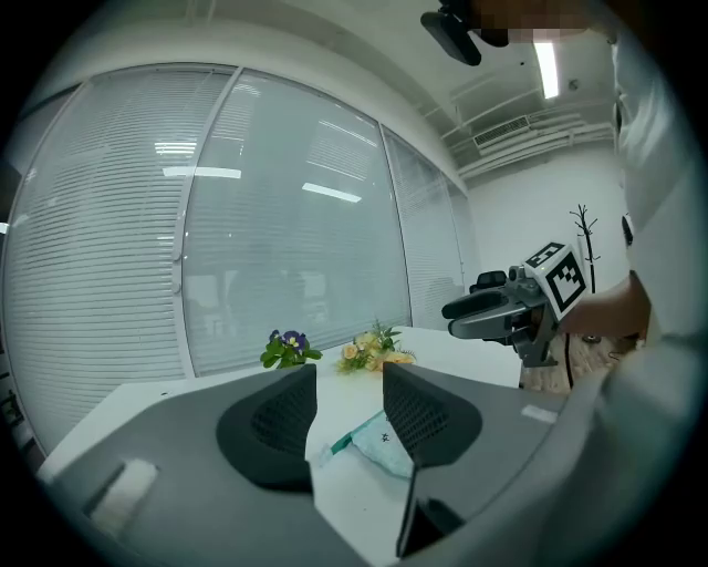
the spot at pixel 340,403 observed depth (centimetres) = 30
sensor-to-spot at pixel 436,147 distance (centimetres) = 178
farther of the spot at pixel 459,156 and the spot at pixel 365,362 = spot at pixel 459,156
